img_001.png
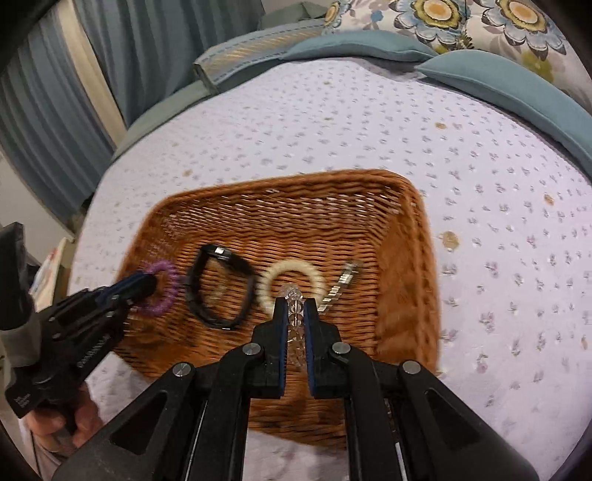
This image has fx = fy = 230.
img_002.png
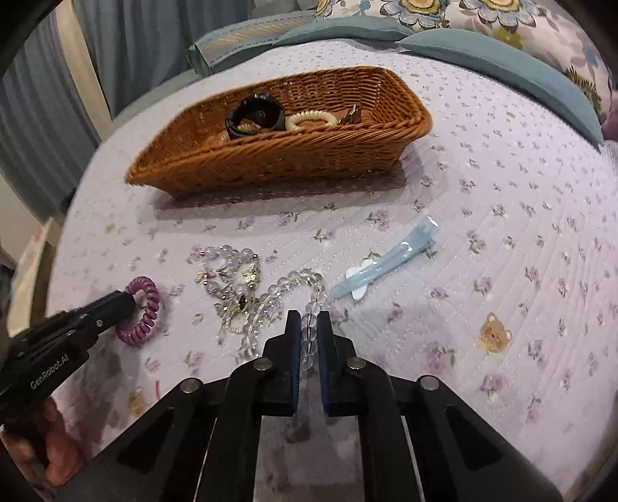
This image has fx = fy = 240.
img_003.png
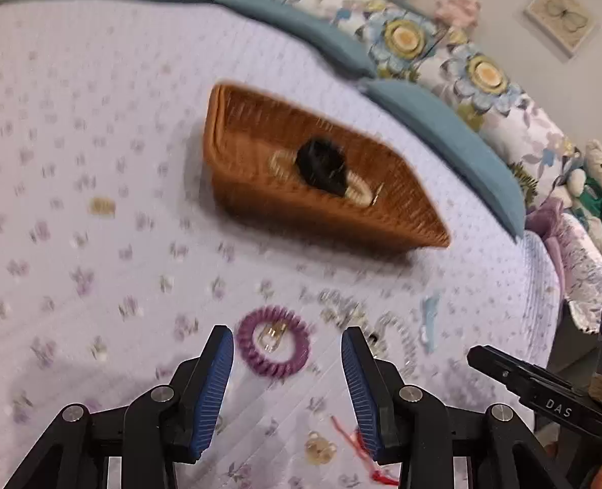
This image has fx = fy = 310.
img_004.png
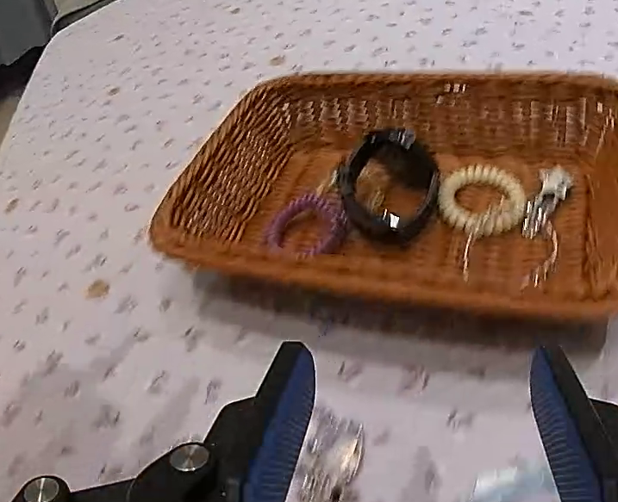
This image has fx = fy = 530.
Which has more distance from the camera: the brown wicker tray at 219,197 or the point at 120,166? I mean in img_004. The point at 120,166
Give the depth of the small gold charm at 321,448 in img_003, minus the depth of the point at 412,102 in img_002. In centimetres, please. 2.3 cm
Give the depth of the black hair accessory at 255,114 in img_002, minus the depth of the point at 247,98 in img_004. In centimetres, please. -18.3 cm
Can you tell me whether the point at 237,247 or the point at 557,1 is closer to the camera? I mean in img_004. The point at 237,247
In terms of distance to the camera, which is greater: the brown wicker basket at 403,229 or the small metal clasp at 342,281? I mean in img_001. The small metal clasp
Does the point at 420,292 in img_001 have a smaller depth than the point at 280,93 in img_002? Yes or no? Yes
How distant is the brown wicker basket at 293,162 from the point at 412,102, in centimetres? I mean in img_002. 10.9 cm
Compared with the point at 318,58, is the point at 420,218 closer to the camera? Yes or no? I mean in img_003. Yes
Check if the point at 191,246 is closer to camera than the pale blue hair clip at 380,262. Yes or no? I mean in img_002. No
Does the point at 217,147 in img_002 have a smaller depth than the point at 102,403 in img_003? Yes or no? No
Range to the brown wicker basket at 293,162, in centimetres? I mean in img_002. 17.1 cm
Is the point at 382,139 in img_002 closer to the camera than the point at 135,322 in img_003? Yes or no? Yes
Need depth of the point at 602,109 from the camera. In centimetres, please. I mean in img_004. 30.0 cm
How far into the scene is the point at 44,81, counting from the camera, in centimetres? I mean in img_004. 76.5 cm
